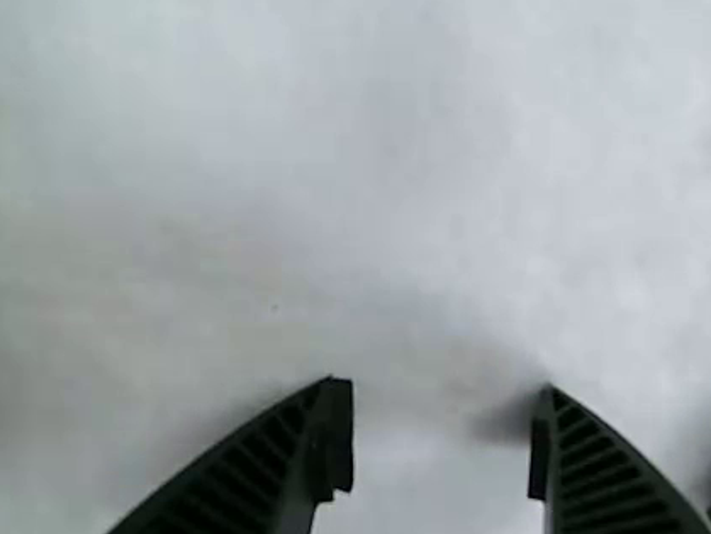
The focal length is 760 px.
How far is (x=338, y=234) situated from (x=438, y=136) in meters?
0.020

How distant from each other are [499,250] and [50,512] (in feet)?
0.272

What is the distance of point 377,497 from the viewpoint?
12.0 cm

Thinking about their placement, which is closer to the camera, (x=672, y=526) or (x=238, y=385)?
(x=672, y=526)

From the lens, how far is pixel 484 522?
12.0 centimetres

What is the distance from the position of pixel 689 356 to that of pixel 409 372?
0.135 ft

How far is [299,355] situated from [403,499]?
29 mm

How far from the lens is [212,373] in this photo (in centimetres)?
11.6

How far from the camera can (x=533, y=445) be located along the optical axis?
0.110m

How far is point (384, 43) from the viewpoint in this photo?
102mm

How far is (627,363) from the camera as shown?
11.1cm

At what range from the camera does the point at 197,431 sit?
119 mm

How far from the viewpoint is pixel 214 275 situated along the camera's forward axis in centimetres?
11.2

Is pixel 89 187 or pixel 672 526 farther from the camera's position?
pixel 89 187

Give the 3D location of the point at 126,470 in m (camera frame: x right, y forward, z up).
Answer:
(-0.036, 0.122, -0.032)

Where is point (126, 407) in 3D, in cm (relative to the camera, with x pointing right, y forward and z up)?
(-3.5, 11.9, -2.2)

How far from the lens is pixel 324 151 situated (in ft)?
0.349

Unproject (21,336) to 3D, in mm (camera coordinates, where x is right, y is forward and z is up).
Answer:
(-50, 117, -10)

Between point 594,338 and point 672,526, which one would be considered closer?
point 672,526

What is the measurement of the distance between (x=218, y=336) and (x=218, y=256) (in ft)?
0.040
